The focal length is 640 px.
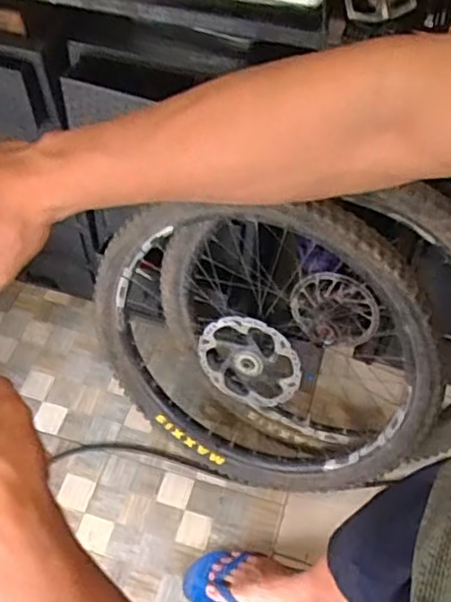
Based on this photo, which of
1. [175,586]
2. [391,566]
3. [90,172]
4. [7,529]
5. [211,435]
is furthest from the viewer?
[211,435]

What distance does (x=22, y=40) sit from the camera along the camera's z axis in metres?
1.066

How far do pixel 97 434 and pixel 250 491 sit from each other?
0.362m

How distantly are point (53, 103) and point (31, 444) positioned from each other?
85.6 cm

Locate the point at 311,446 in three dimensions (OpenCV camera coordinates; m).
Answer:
(0.184, 0.310, 1.384)

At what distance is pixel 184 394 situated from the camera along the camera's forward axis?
4.983 feet

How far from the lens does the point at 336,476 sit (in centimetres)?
128.6

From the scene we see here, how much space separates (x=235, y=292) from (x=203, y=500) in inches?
17.71

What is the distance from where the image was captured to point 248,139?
0.359 m

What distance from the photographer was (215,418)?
4.768ft

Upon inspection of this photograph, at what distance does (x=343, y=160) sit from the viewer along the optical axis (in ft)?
1.156

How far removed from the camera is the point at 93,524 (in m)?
1.353

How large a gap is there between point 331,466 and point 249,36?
815 millimetres

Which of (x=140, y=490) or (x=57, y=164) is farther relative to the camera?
(x=140, y=490)

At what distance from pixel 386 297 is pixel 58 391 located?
0.840m

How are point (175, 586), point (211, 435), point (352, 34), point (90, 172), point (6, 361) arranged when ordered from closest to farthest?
point (90, 172), point (352, 34), point (175, 586), point (211, 435), point (6, 361)

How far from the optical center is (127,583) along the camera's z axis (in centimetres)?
129.1

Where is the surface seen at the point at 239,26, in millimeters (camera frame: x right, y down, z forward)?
(20, -387, 885)

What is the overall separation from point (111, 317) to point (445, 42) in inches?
41.82

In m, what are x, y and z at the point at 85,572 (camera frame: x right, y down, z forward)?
(-0.074, 0.143, 0.348)

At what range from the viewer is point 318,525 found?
4.333 feet

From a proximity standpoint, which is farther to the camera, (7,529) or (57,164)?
(57,164)
